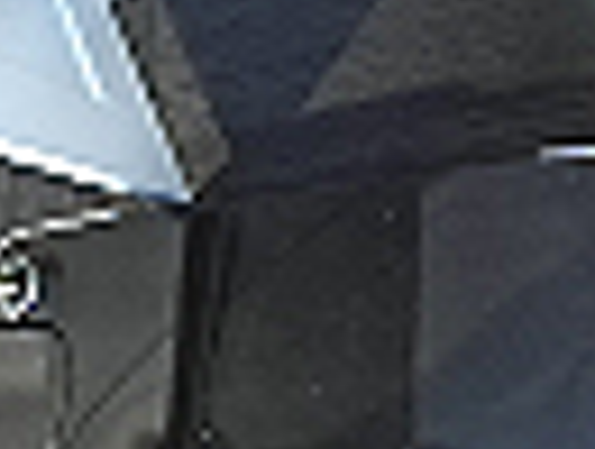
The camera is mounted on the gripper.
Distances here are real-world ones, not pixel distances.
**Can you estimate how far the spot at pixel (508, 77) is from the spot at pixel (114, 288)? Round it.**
18 in

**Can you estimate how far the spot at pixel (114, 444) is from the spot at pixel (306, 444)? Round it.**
6 in

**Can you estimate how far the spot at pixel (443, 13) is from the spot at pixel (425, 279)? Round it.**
17 in

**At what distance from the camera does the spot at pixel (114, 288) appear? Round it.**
27 in

